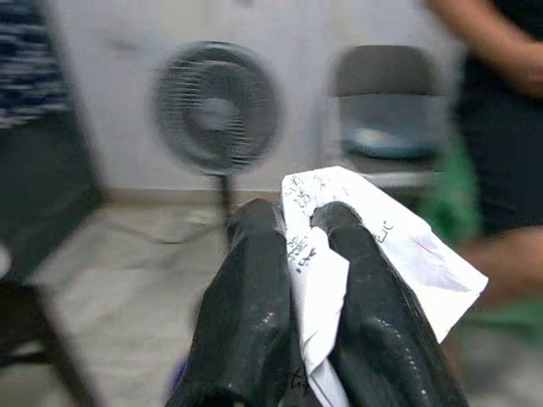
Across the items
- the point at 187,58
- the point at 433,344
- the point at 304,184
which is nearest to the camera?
the point at 433,344

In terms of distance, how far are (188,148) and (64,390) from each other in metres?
0.64

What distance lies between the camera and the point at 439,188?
99.0 centimetres

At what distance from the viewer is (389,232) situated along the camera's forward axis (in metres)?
0.09

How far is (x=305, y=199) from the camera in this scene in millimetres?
99

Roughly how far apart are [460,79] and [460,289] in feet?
3.11

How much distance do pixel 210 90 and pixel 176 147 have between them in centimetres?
14.7

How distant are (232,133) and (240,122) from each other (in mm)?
31

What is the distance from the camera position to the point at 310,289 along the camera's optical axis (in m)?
0.06

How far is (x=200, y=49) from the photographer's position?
2.282 feet

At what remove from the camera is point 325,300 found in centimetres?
6.0

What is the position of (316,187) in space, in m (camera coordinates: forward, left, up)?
(0.103, -0.014, 0.004)

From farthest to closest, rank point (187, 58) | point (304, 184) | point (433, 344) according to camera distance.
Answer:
point (187, 58), point (304, 184), point (433, 344)

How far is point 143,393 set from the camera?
2.999 ft

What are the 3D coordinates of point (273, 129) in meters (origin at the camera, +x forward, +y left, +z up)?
(0.764, -0.009, 0.156)

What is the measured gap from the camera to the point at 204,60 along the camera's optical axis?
0.70 meters

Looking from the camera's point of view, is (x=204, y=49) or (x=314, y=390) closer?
(x=314, y=390)

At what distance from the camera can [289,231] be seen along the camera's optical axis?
0.277 ft

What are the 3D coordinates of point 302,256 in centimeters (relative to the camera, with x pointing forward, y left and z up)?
(7.0, -0.7, -1.2)

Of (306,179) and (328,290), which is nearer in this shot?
(328,290)

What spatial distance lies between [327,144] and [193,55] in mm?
667
